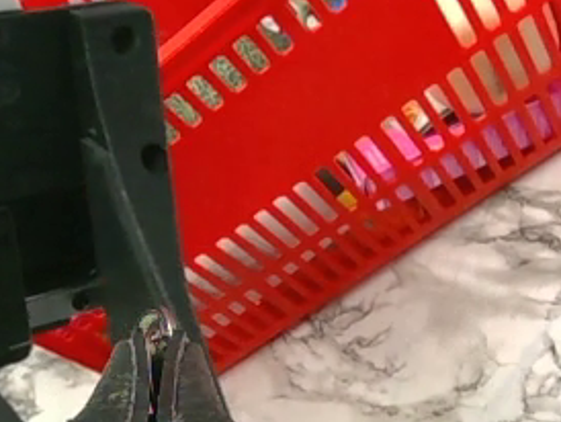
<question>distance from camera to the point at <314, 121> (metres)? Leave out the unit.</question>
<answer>0.457</answer>
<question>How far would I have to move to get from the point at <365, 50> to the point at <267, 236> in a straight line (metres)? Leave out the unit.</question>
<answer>0.132</answer>
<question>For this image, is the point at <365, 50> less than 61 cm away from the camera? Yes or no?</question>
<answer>yes</answer>
